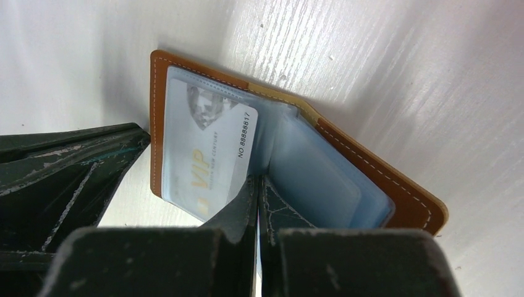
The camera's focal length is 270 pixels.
1. What's the along-axis gap between the gripper tips and the credit card at (210, 131), in mm?
16
2. Quick one: lateral offset from the jaws to the credit card at (210, 131), in mm? Count left as positive.
+25
